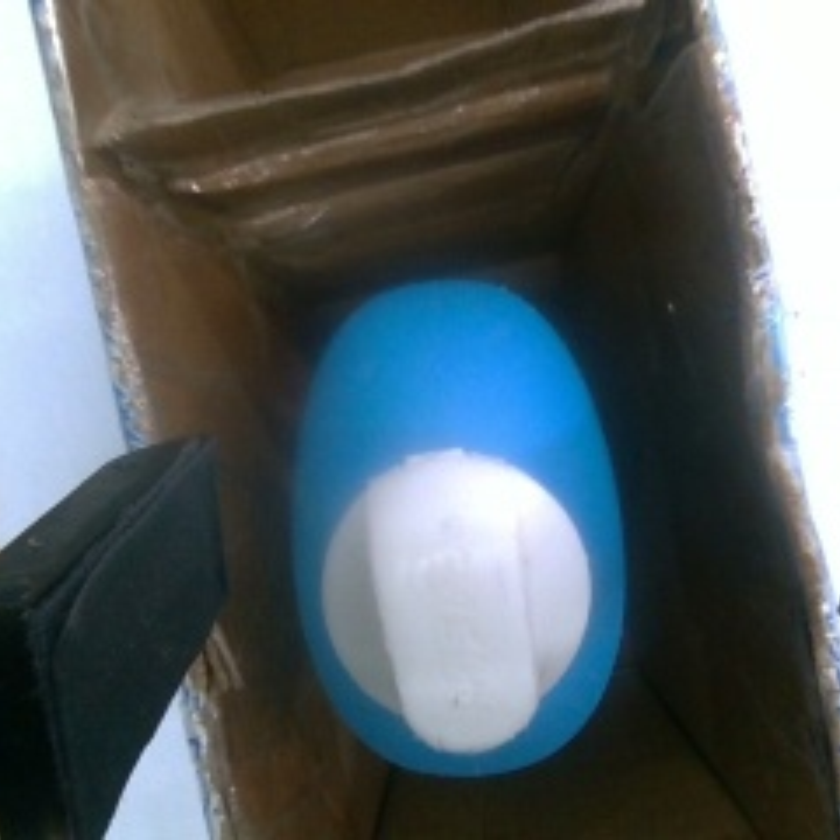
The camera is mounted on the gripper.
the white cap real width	3.2 centimetres
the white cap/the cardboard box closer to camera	The white cap
